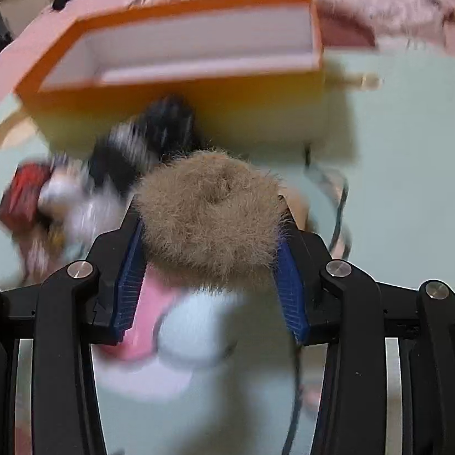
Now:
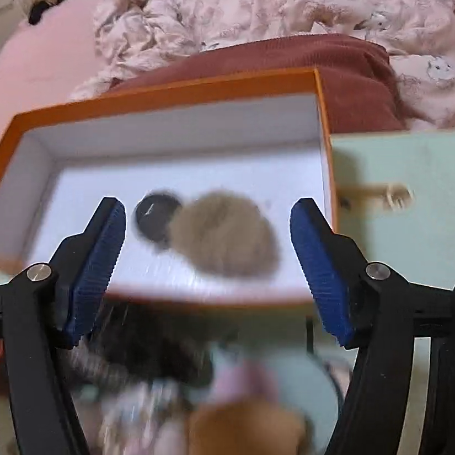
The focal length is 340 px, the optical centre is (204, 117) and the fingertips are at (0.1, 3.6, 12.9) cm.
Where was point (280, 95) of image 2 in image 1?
[279, 7]
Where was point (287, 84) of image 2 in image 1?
[284, 0]
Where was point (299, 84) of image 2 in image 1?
[295, 1]
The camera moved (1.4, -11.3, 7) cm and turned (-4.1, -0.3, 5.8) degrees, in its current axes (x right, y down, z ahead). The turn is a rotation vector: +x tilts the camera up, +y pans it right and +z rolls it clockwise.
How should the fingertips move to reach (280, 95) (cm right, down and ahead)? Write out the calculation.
In image 1: (279, 7)
Lens distortion: too large to triangulate
Depth by eye ≈ 20.2 cm
Right of the camera = (x - centre x) × depth / focal length = (280 - 204) × 20.2 / 340 = 4.5 cm
Down from the camera = (y - centre y) × depth / focal length = (95 - 117) × 20.2 / 340 = -1.3 cm
Offset = (right, down, depth) - fingertips = (4.5, -1.3, 20.2) - (0.1, 3.6, 12.9) = (4.4, -4.9, 7.3) cm
Is that point where the fingertips would close? no
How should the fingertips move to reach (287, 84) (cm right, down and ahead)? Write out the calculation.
In image 1: (284, 0)
Lens distortion: too large to triangulate
Depth by eye ≈ 19.6 cm
Right of the camera ≈ 4.9 cm
Down from the camera ≈ -2.0 cm
Offset = (right, down, depth) - fingertips = (4.9, -2.0, 19.6) - (0.1, 3.6, 12.9) = (4.8, -5.6, 6.7) cm
Is that point where the fingertips would close? no
